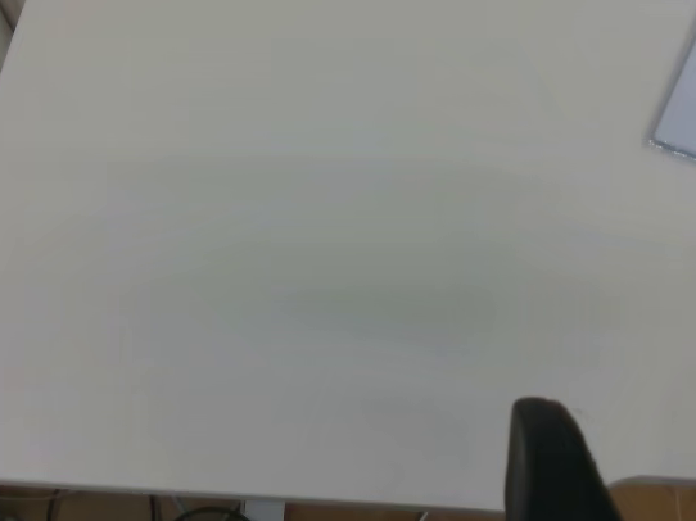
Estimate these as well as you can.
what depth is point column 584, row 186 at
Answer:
21.0 inches.
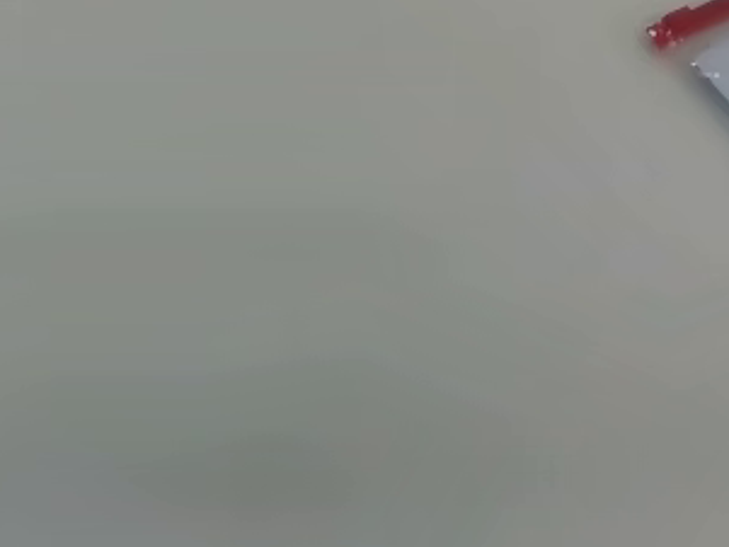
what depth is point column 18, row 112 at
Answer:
22.1 inches.
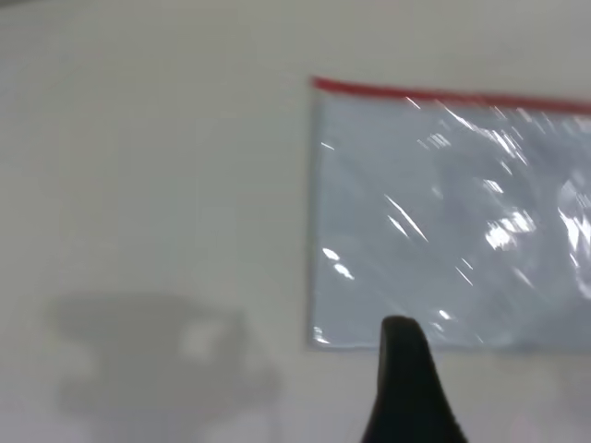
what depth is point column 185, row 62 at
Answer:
19.0 inches.
